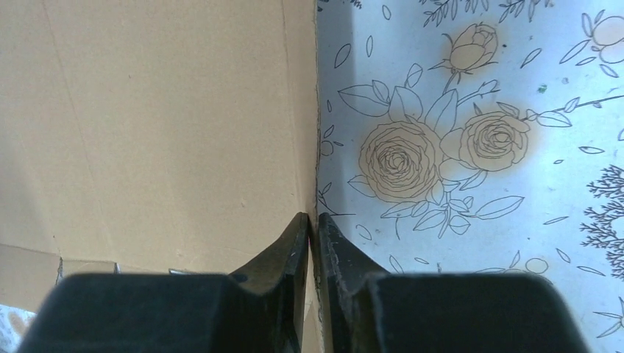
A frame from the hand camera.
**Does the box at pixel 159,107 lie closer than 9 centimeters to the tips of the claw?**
No

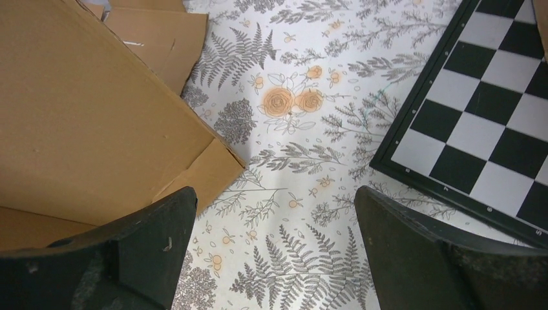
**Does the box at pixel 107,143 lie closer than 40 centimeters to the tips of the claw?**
Yes

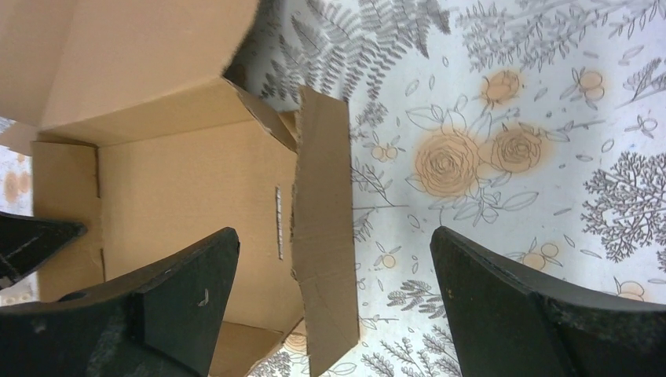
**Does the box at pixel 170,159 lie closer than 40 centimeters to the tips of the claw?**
Yes

